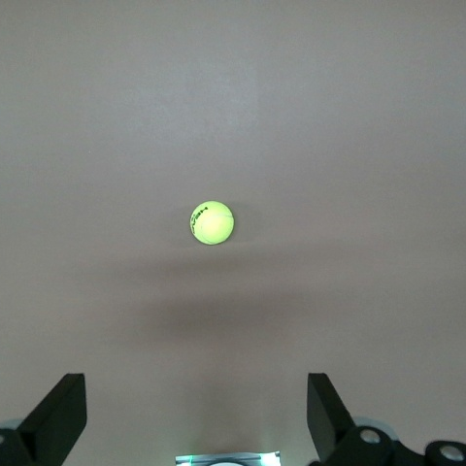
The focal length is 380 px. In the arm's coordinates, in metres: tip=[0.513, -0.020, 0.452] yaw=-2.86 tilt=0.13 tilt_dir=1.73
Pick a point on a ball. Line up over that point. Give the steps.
Ball: at (213, 217)
Spot straight below the gripper: (218, 220)
Error right in the picture ≈ -0.008 m
Error up in the picture ≈ 0.004 m
Picture right, in the arm's axes = (cos(yaw), sin(yaw)) = (cos(-2.86), sin(-2.86)) = (-0.961, -0.278)
Picture up, in the arm's axes = (-sin(yaw), cos(yaw)) = (0.278, -0.961)
Move = error right × picture right + error up × picture up = -0.008 × (-0.961, -0.278) + 0.004 × (0.278, -0.961) = (0.009, -0.002) m
Target = tip + move = (0.513, -0.020) + (0.009, -0.002) = (0.522, -0.022) m
Distance to move = √(0.009² + (-0.002)²) = 0.009 m
Already lined up (within 0.02 m)? 0.009 < 0.02, so yes
